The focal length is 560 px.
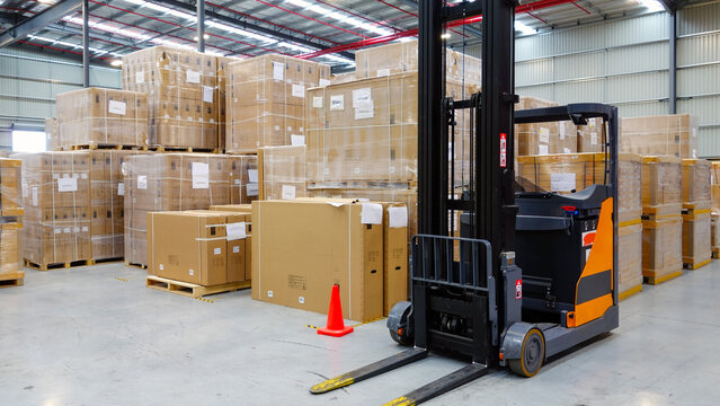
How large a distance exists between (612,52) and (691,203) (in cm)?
1072

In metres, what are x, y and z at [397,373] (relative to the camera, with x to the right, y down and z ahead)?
(0.24, 1.11, 3.61)

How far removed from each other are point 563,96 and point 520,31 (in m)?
2.75

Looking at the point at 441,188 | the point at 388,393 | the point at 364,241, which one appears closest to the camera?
the point at 388,393

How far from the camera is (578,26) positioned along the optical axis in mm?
18141

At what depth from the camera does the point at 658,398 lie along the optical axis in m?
3.27

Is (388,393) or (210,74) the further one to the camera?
(210,74)

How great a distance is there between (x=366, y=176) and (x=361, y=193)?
21 cm

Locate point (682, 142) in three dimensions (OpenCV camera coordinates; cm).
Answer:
(634, -119, 1093)

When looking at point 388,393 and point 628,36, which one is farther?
point 628,36

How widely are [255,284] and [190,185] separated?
2620 mm

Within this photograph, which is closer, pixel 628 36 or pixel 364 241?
pixel 364 241

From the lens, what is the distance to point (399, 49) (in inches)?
260

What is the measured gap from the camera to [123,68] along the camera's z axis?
9781mm

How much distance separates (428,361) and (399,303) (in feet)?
1.79

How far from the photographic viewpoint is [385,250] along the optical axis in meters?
5.18

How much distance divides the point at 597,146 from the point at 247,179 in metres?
5.49

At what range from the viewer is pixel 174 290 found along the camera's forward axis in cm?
659

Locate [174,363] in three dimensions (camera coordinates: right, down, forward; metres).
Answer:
(-1.31, 1.13, 3.90)

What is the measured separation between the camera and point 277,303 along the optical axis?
5.73 meters

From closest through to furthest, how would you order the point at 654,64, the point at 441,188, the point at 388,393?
the point at 388,393 → the point at 441,188 → the point at 654,64

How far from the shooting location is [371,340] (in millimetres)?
4430

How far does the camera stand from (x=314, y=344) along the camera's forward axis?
14.2 feet
